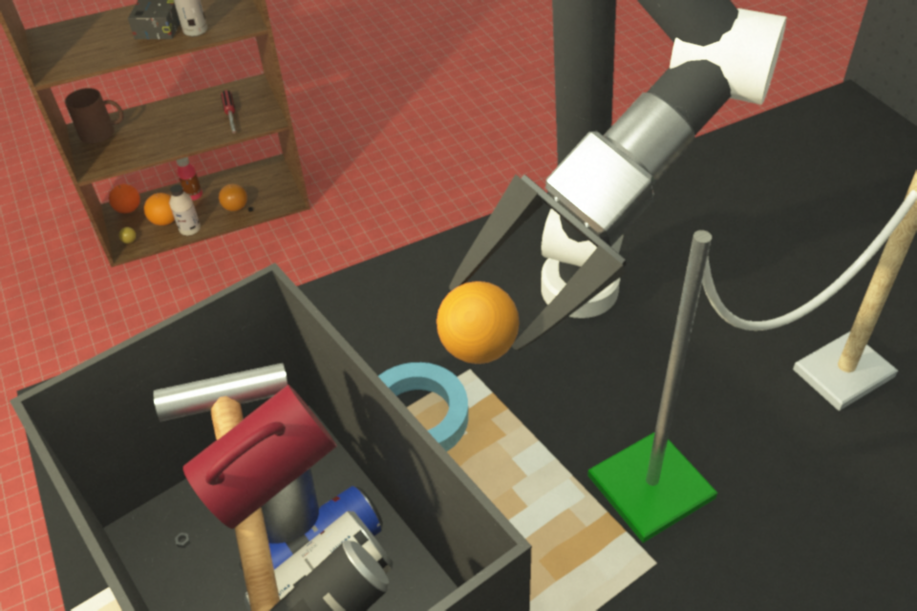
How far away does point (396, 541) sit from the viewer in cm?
92.8

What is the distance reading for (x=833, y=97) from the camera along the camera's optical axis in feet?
4.57

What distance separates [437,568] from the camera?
0.91 meters

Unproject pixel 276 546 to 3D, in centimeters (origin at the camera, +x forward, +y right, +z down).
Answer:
(87.2, -17.0, 22.6)

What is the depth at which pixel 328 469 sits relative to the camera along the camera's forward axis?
0.99 meters

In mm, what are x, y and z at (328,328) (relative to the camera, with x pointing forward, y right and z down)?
(833, -117, 21)

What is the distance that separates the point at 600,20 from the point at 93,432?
0.59 metres

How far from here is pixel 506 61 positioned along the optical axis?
111.20 inches

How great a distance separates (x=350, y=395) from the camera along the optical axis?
87.5 centimetres

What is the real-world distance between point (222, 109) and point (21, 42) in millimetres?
475

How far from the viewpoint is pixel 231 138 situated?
2.19m

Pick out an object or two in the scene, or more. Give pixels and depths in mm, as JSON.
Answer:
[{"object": "mug", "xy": [259, 457], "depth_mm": 753}]

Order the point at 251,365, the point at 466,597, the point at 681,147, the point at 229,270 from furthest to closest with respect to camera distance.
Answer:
the point at 229,270 > the point at 251,365 > the point at 681,147 > the point at 466,597

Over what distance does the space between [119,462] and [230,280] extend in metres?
1.37

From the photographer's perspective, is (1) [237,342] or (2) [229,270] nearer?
(1) [237,342]

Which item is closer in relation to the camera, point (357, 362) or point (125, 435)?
point (357, 362)

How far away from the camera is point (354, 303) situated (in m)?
1.15

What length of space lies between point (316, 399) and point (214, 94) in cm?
152.4
